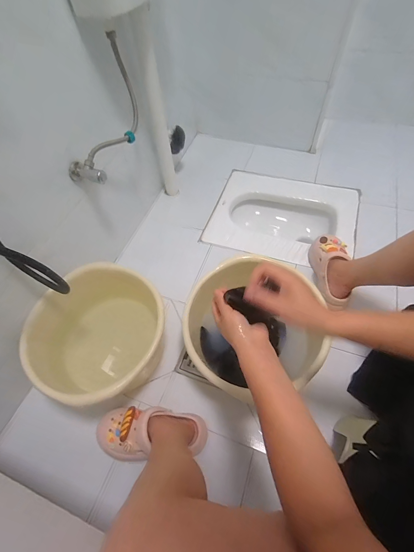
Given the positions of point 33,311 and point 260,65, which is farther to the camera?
point 260,65

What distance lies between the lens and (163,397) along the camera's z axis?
0.686 meters

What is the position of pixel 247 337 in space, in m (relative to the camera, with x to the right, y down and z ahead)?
(0.058, 0.088, 0.381)

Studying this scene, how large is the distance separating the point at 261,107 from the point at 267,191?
0.530 m

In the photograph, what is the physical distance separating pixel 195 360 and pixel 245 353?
9.39 inches

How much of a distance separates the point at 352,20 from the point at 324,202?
681mm

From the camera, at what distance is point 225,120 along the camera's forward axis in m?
1.395

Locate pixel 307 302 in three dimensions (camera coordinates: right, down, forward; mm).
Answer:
(134, 36, 356)

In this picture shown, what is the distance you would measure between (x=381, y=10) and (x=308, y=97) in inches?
13.69

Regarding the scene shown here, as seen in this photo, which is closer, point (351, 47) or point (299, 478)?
point (299, 478)

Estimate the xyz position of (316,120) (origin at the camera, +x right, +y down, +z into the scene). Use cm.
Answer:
(55.7, -79.4, 135.0)

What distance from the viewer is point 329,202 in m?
1.071

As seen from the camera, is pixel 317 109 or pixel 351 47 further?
pixel 317 109

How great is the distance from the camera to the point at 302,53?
1.087 m

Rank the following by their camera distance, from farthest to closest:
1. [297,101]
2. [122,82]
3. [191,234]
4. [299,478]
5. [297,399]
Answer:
[297,101] → [191,234] → [122,82] → [297,399] → [299,478]

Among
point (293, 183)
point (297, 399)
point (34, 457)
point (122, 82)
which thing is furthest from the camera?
point (293, 183)

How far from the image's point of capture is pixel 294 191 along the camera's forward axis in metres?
1.106

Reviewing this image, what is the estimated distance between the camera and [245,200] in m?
1.143

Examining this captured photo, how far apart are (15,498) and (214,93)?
153.1 cm

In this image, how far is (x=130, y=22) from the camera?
24.82 inches

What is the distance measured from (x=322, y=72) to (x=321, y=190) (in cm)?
53.0

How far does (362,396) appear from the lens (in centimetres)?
66.2

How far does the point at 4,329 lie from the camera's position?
626 millimetres
